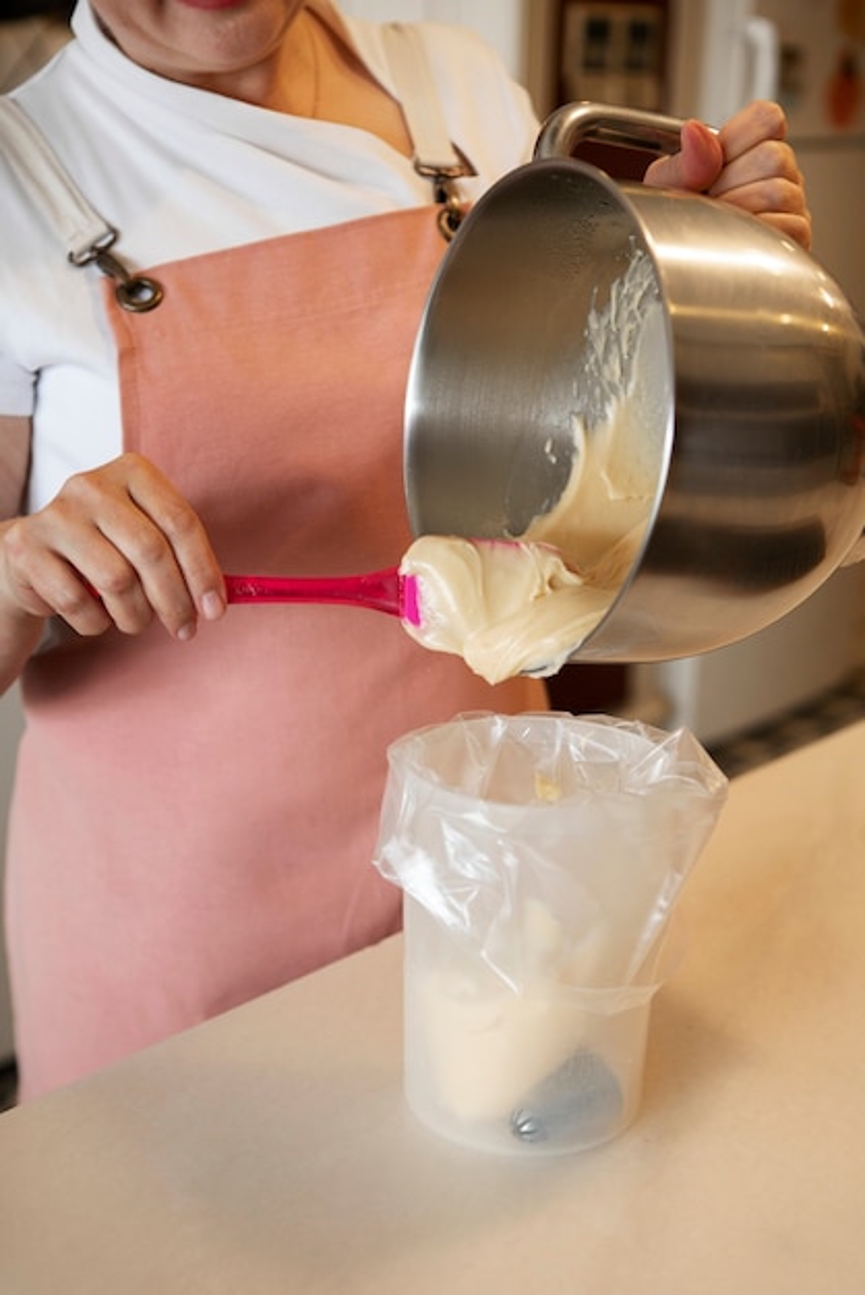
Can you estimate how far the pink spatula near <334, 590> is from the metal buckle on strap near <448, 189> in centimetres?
37.0 cm
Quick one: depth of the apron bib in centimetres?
129.9 cm
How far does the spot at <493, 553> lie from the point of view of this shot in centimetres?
109.3 cm
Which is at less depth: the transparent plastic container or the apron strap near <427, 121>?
The transparent plastic container
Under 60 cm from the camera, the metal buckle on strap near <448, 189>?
No
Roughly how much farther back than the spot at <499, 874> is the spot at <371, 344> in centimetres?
28.2 cm
